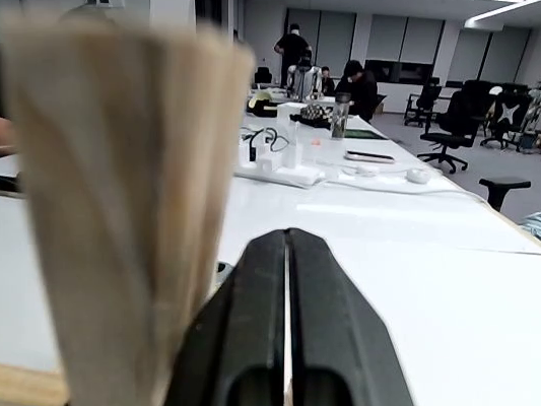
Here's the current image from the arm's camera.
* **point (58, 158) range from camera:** 67 millimeters
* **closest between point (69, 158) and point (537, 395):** Point (69, 158)
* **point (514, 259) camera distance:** 475 millimeters
